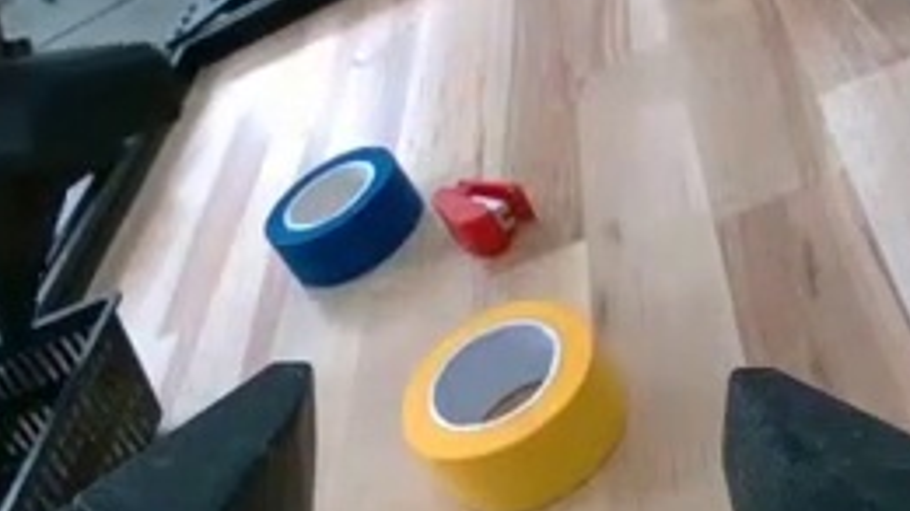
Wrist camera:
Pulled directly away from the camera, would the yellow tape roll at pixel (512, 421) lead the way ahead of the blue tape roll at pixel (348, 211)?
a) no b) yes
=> a
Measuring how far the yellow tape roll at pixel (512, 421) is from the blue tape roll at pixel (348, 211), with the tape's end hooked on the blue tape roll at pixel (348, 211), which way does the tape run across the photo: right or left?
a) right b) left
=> a
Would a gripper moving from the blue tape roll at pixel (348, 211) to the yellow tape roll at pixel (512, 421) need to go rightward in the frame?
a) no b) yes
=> b
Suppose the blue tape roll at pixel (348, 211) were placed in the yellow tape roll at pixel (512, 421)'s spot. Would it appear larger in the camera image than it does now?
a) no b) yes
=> b
